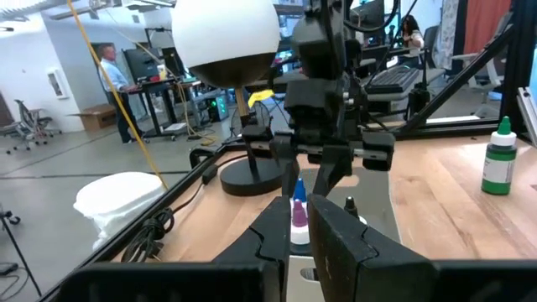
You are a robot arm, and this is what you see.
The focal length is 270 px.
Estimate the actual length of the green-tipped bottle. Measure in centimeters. 12.0 cm
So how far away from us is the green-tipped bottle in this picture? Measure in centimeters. 39.8 cm
